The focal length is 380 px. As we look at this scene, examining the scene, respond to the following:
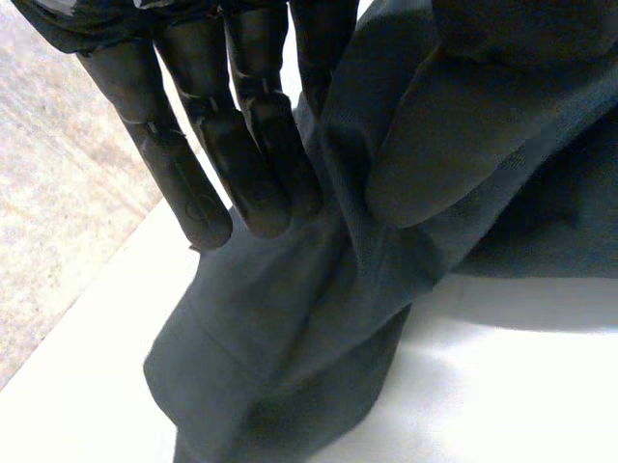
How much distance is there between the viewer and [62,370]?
42.5cm

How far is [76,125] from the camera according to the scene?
21.57 inches

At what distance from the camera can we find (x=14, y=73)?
0.497 m

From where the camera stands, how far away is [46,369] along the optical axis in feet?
1.475

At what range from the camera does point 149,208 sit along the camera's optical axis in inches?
24.54

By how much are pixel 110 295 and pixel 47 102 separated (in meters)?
0.287

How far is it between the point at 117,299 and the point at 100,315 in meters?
0.027

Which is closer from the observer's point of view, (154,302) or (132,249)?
(154,302)

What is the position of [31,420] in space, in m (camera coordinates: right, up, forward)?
(-0.290, -0.194, 0.392)

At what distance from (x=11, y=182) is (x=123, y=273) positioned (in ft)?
0.610

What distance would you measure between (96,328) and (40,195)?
21.4 cm

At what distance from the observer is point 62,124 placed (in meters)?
0.534

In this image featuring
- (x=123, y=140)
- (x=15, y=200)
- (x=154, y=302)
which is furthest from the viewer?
(x=123, y=140)

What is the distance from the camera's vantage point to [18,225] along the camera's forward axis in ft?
1.642

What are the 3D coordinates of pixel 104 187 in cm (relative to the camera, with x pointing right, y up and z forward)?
(-31.3, 7.2, 57.4)

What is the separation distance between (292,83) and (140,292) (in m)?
0.410

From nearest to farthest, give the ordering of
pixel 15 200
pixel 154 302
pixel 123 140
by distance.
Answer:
pixel 154 302 < pixel 15 200 < pixel 123 140

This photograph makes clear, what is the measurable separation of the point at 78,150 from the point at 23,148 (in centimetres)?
6.5

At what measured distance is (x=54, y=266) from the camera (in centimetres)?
52.9

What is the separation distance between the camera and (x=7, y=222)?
0.492m

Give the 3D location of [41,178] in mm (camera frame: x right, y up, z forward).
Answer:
(-370, 77, 517)

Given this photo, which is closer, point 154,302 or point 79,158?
point 154,302

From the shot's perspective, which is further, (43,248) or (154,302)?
(43,248)
